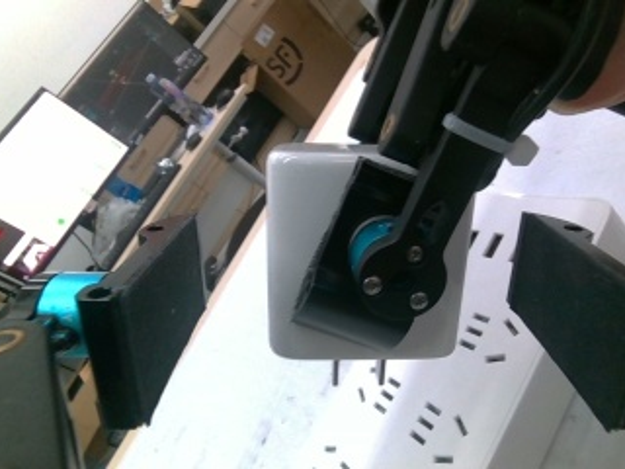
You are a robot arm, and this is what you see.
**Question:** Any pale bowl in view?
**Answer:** no

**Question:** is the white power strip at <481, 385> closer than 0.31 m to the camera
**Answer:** yes

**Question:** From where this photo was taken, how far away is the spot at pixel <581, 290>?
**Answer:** 0.085 m

